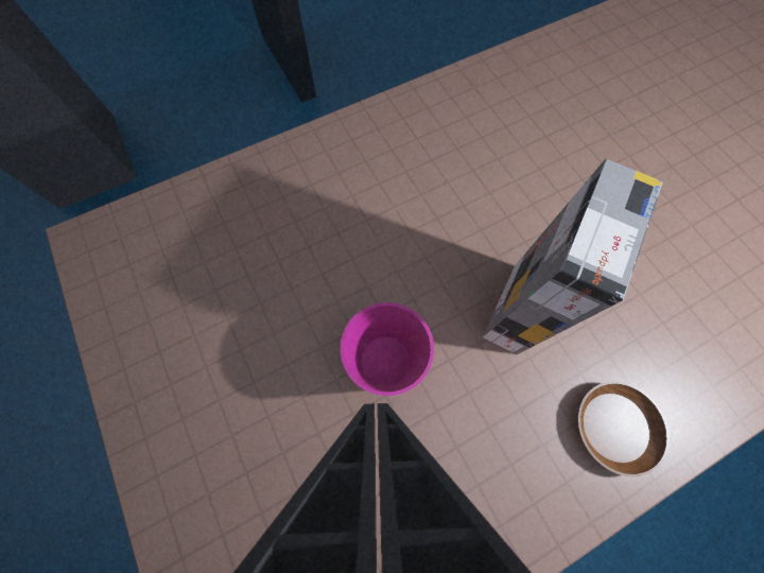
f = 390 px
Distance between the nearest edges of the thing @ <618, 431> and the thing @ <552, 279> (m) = 0.070
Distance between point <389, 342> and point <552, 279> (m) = 0.197
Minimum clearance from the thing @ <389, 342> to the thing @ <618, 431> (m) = 0.159
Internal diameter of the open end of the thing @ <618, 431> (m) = 0.081
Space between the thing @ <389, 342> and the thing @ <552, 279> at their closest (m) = 0.066
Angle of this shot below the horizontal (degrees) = 70
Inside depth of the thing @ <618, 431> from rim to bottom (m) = 0.012
